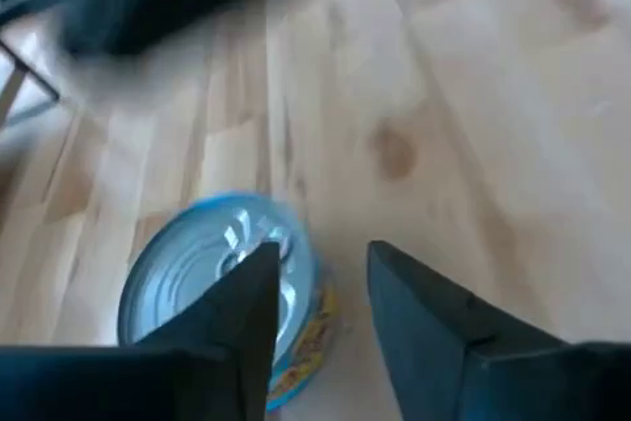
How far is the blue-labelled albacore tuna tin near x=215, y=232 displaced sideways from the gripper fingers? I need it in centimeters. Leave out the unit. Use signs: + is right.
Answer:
-4.0
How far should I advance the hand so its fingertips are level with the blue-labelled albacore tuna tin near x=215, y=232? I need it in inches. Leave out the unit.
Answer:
2.2
